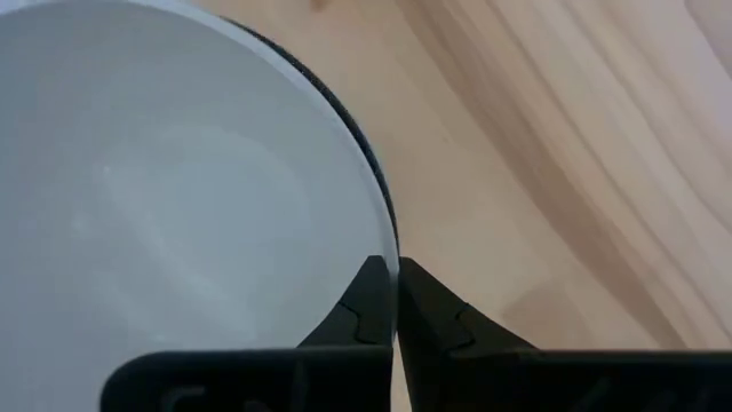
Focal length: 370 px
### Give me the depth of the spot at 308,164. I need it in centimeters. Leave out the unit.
12.3

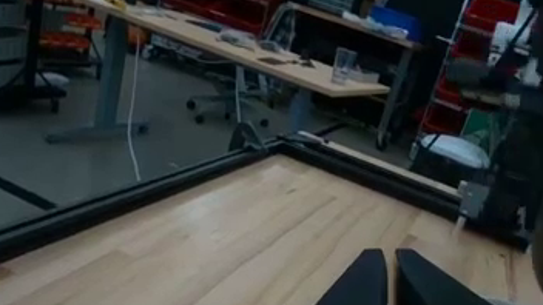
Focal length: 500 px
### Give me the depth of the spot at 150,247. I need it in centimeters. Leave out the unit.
47.6

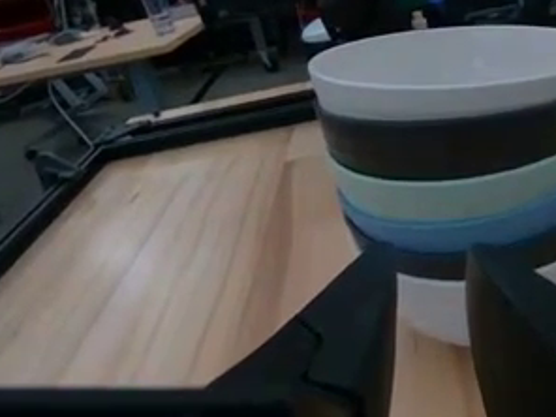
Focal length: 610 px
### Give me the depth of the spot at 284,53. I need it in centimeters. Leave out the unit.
477.5

